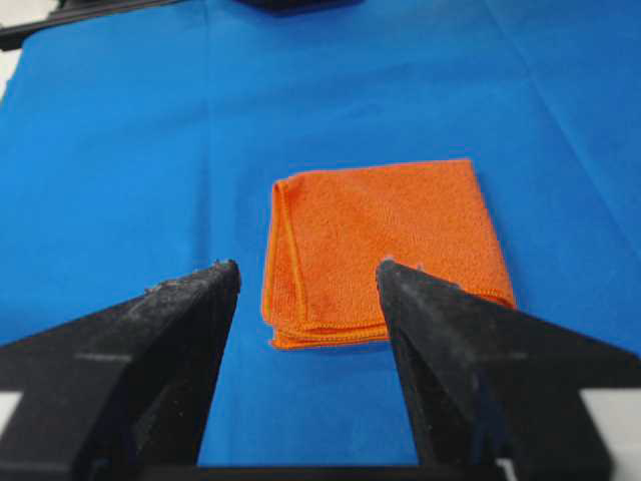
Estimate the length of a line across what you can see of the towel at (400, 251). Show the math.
Physical size ≈ 14.8 cm
Edge pixels: (266, 263), (498, 243)
Size in the image = √((498 - 266)² + (263 - 243)²) = 233 px
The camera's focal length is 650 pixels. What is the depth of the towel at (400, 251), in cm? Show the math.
Distance from the camera = focal length · physical size / size in the image = 650 · 14.8 / 233 = 41.3 cm
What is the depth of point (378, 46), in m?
0.617
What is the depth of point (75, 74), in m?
0.663
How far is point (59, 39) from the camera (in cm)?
72.3
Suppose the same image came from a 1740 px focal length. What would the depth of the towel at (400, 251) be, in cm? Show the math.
Distance from the camera = focal length · physical size / size in the image = 1740 · 14.8 / 233 = 110.5 cm
